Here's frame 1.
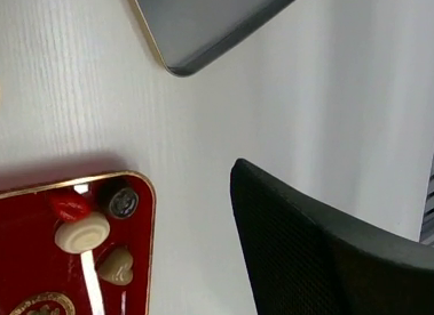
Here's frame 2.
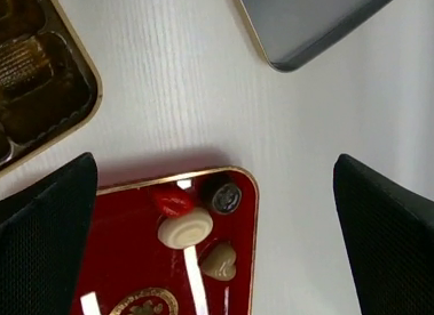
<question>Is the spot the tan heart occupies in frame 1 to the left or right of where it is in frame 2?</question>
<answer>left</answer>
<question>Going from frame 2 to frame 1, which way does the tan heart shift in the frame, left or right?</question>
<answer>left</answer>
